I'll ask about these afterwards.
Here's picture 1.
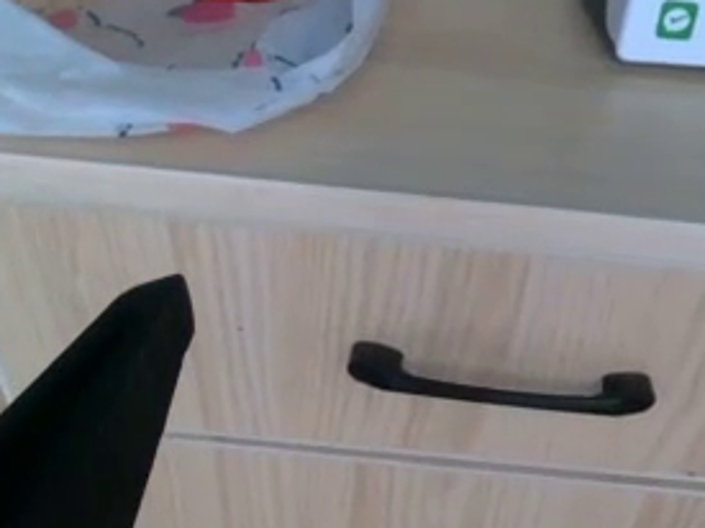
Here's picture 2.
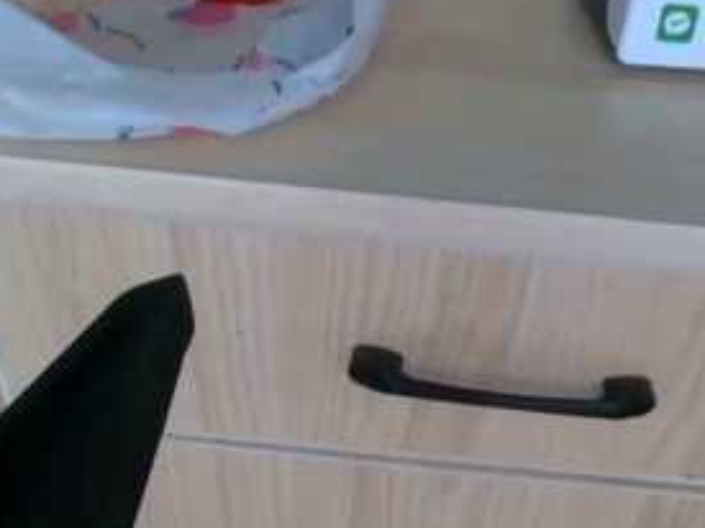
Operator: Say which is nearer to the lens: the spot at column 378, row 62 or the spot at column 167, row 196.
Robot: The spot at column 167, row 196.
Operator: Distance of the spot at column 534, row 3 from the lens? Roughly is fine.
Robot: 45 cm.
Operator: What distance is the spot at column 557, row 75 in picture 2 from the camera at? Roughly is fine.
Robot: 39 cm.
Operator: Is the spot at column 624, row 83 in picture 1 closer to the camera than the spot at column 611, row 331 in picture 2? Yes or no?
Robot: No.
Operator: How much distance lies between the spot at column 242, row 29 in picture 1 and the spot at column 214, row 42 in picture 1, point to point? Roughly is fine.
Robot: 2 cm.
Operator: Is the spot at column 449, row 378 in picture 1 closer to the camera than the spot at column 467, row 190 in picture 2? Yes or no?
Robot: No.
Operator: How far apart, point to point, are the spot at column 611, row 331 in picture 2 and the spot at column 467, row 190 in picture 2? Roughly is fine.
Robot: 8 cm.
